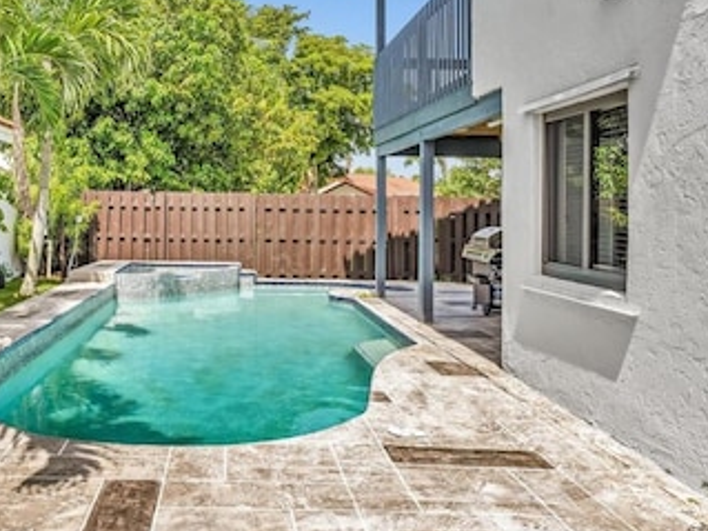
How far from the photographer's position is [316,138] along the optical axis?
35.8m

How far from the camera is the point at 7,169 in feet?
49.4

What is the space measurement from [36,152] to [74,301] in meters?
5.40

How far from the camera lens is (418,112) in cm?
1069

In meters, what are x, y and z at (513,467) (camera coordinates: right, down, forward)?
(0.96, 1.25, 4.74)

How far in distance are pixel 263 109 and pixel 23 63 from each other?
64.3 feet

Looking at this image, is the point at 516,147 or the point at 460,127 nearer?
the point at 516,147

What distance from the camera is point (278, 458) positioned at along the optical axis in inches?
183

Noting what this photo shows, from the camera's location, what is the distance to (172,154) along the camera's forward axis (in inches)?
909

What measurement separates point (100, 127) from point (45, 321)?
47.3 ft

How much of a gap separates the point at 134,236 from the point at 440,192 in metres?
30.9

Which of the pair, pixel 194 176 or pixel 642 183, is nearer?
pixel 642 183

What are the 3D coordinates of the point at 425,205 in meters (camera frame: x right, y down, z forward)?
(1.04, -0.94, 11.27)

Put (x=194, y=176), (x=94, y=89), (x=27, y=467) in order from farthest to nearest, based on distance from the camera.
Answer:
1. (x=194, y=176)
2. (x=94, y=89)
3. (x=27, y=467)

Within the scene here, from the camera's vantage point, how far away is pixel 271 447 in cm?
489

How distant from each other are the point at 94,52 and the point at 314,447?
31.3 ft

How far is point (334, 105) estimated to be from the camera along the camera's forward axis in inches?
1509

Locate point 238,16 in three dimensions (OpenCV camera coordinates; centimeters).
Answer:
(-523, -1121, 3112)

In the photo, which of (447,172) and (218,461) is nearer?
(218,461)

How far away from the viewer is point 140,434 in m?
6.08

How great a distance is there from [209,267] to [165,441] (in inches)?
429

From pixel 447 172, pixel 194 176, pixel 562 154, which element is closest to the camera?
pixel 562 154

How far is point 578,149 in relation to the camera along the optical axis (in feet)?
20.9
